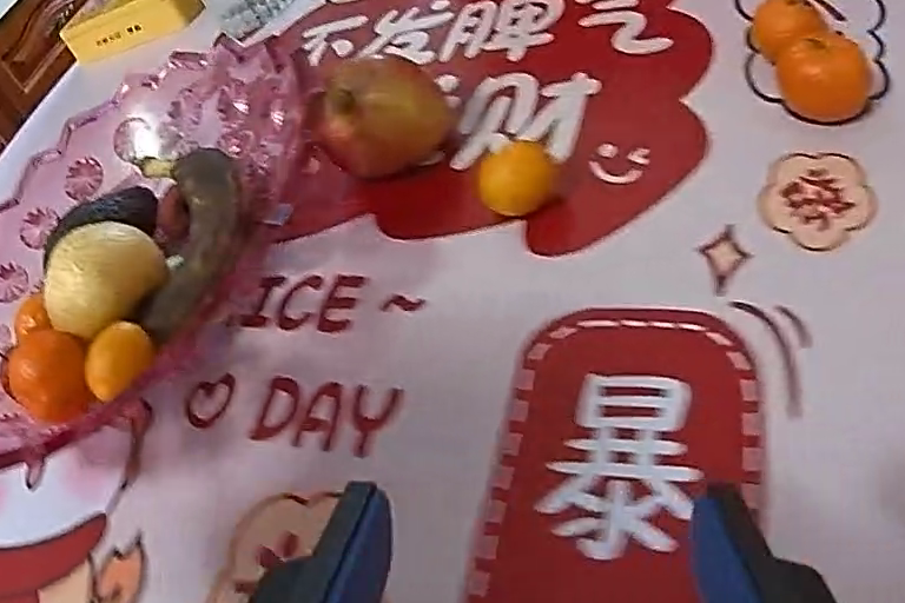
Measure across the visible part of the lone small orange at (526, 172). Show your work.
Physical size ≈ 3.5 cm
Endpoints: (481, 200), (551, 158)
Size in pixels = √((551 − 481)² + (200 − 158)²) = 82 px
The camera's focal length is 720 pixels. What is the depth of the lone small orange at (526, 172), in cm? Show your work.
Depth = focal length × physical size / size in pixels = 720 × 3.5 / 82 = 30.7 cm
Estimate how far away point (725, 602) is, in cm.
9.4
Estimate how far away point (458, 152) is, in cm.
36.4
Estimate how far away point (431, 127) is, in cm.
34.4
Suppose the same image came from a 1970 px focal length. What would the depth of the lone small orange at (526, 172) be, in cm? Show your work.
Depth = focal length × physical size / size in pixels = 1970 × 3.5 / 82 = 84.1 cm
